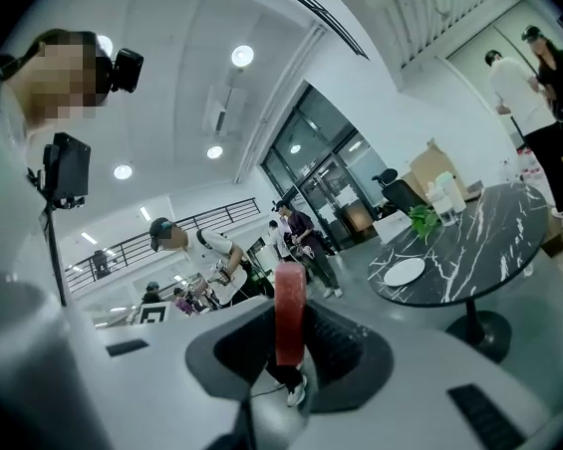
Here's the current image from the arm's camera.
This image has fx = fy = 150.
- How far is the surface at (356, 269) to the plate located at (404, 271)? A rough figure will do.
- 8 feet
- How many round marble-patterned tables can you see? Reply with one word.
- One
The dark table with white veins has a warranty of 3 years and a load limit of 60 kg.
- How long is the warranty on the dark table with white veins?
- 3 years
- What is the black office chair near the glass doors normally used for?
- Sitting on
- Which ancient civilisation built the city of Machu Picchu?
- Machu Picchu was built by the Inca.
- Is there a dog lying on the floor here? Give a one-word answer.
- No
